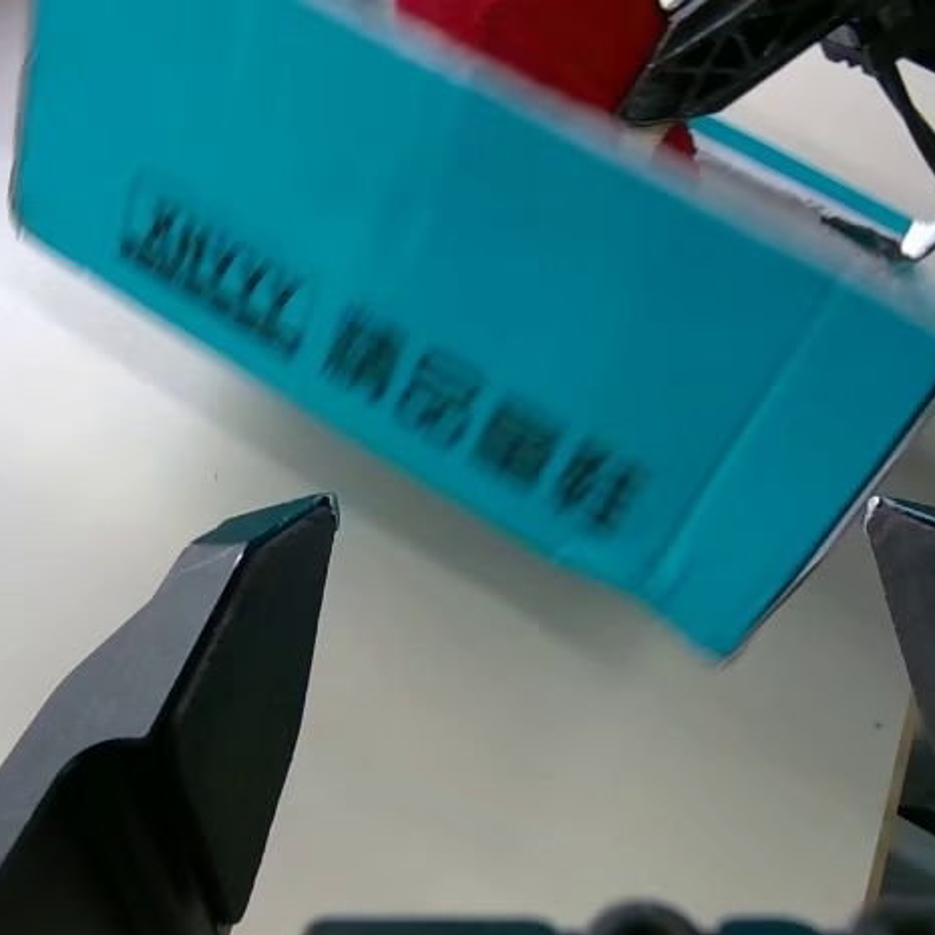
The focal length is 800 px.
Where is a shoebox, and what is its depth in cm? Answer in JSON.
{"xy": [755, 336], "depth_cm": 14.5}
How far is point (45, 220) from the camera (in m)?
0.19
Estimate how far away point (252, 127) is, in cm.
16.2
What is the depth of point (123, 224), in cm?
18.1
